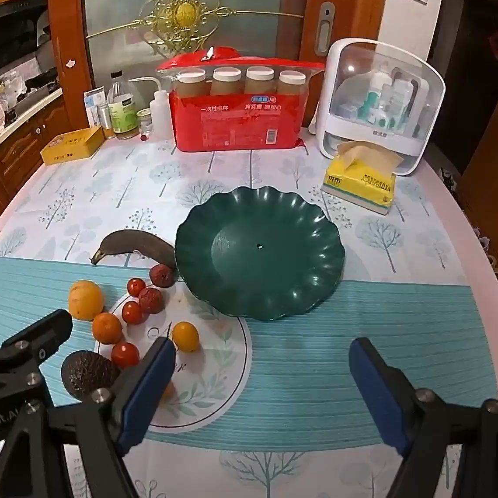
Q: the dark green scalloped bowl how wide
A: 0.24 m
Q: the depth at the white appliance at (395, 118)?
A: 0.46 m
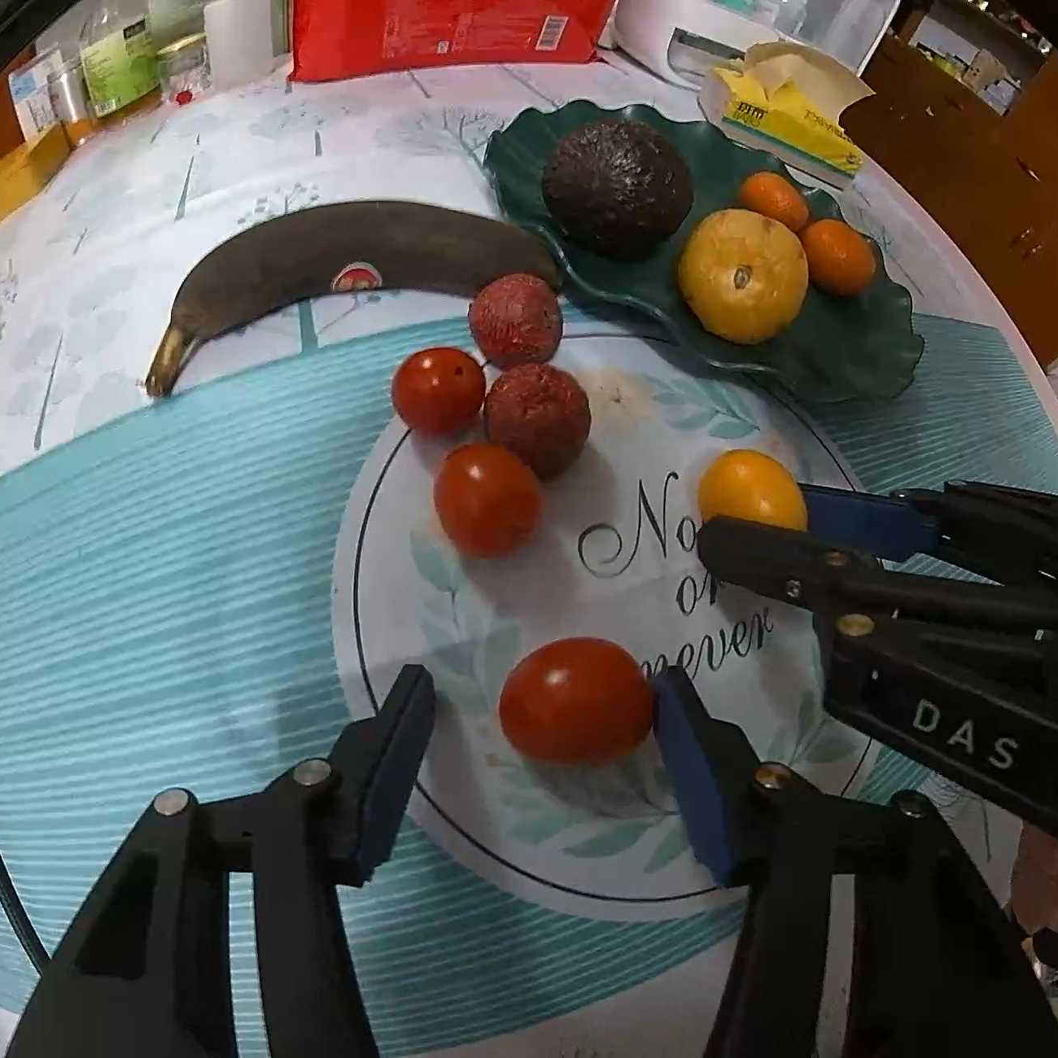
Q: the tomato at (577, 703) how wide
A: 0.04 m
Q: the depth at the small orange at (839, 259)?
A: 0.19 m
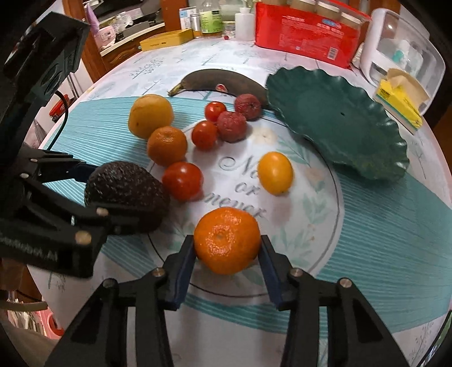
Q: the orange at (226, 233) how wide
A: 0.04 m
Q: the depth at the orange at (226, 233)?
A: 0.10 m
